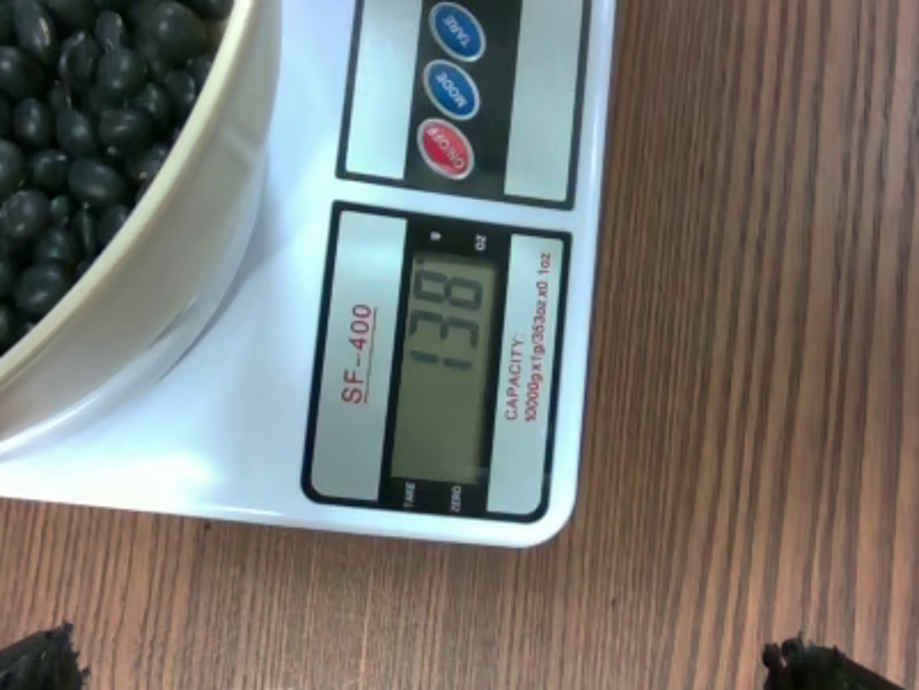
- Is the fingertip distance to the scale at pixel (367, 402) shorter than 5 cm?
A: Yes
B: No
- B
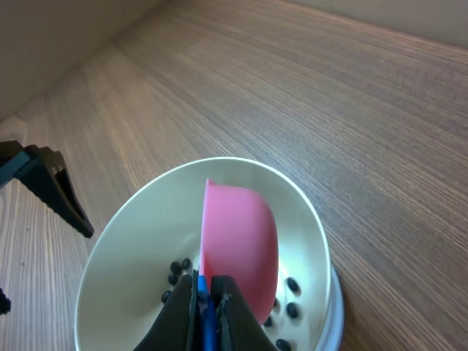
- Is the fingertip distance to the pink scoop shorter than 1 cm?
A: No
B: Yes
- A
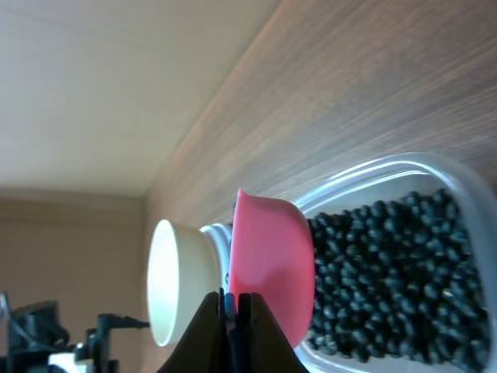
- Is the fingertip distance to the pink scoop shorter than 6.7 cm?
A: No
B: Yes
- B
